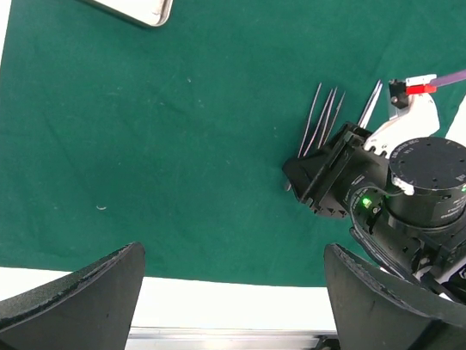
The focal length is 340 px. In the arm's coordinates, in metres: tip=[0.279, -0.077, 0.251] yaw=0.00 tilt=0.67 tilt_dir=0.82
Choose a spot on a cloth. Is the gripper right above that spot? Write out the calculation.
Cloth: at (151, 137)
Spot straight below the gripper: (134, 144)
Offset right in the image: about 0.018 m
Offset up in the image: about 0.006 m
Image right, in the arm's axes = (cos(yaw), sin(yaw)) = (cos(0.00), sin(0.00)) = (1.000, 0.000)
Image up, in the arm's axes = (-sin(yaw), cos(yaw)) = (0.000, 1.000)
Move = offset right * image right + offset up * image up = 0.018 * (1.000, 0.000) + 0.006 * (0.000, 1.000) = (0.018, 0.006) m
Target = tip + move = (0.279, -0.077) + (0.018, 0.006) = (0.297, -0.071) m
Distance to move = sqrt(0.018^2 + 0.006^2) = 0.019 m
Lined up (within 0.02 m)? 0.019 < 0.02, so yes
